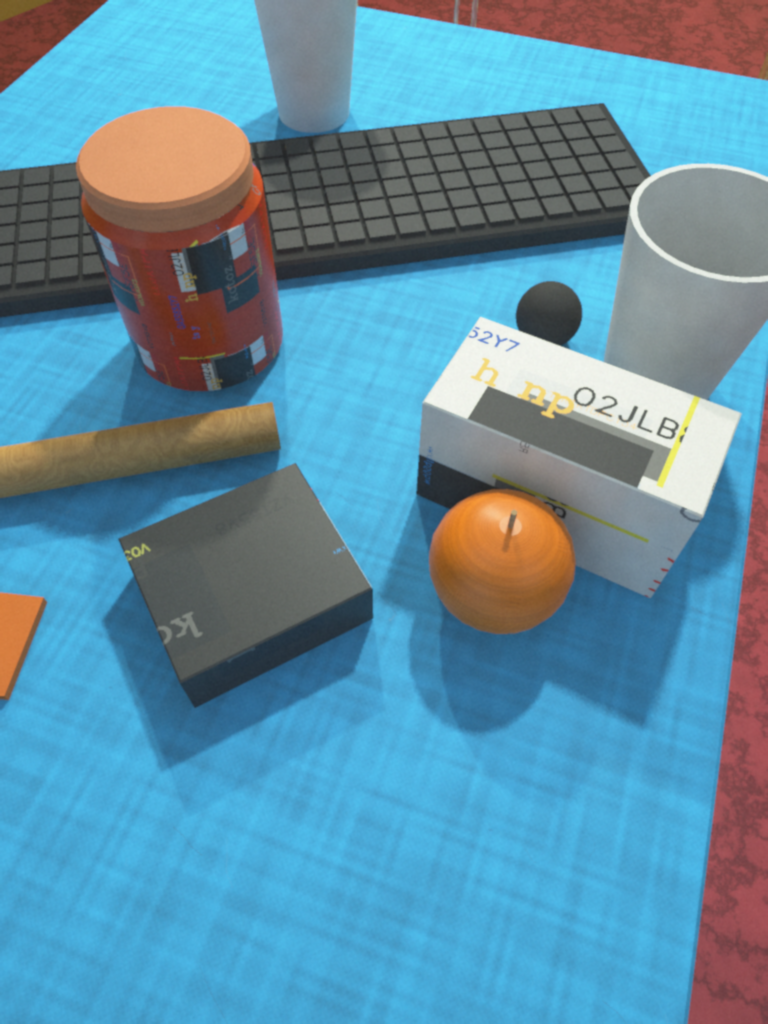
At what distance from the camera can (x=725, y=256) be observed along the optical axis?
1.281ft

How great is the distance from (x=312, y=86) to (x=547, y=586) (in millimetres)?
406

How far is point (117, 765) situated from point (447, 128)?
0.46 meters

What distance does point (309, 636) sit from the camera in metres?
0.33

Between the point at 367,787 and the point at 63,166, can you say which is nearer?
the point at 367,787

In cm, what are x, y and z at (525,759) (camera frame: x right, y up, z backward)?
(5.8, -10.2, -31.9)

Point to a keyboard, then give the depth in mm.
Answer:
(361, 200), 494 mm

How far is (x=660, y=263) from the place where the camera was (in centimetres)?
33.2

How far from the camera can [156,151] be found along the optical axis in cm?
34.8

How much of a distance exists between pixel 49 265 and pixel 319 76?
0.22m

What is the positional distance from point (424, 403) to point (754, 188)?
0.19 m

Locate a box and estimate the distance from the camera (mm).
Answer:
(247, 582), 328 mm

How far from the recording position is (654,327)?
1.183 ft

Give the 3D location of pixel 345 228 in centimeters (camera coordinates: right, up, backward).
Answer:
(-2.4, 17.4, -47.7)

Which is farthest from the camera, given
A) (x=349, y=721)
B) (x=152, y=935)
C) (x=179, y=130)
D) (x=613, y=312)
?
(x=613, y=312)

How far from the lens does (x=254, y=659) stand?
1.057 feet

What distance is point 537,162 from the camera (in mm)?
515

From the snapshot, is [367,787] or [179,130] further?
[179,130]

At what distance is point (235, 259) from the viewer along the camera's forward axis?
1.187 ft
